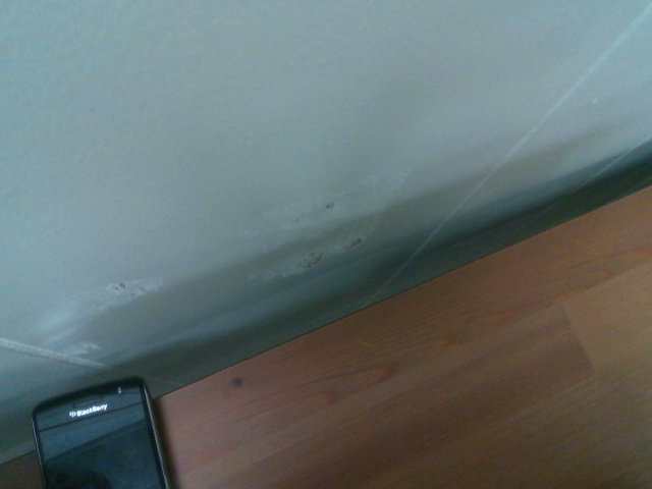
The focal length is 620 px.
**the depth at the BlackBerry phone at x=101, y=448?
1. 6.7 in
2. 3.5 in
3. 12.7 in**
3.

**What depth would a depth sensor at the camera report for the spot at x=382, y=261?
1. 5.7 in
2. 3.3 in
3. 9.8 in
4. 16.8 in**
4.

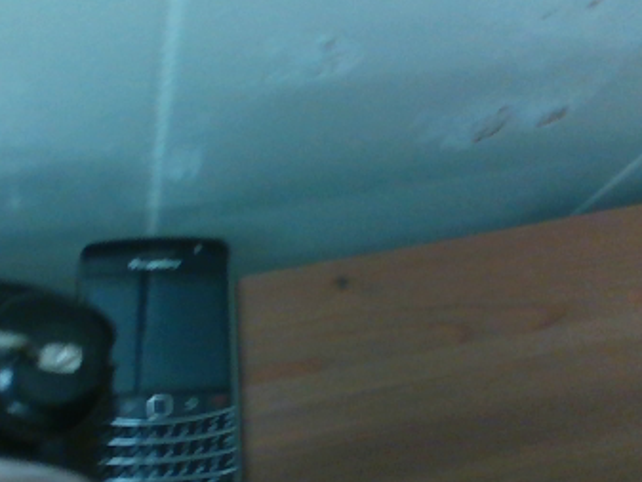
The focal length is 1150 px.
**the depth at the black phone at x=160, y=381?
1. 16.8 in
2. 35.9 in**
1.

**What depth would a depth sensor at the camera report for the spot at x=488, y=420?
1. 174.2 in
2. 38.6 in
3. 18.1 in
4. 82.0 in**
3.

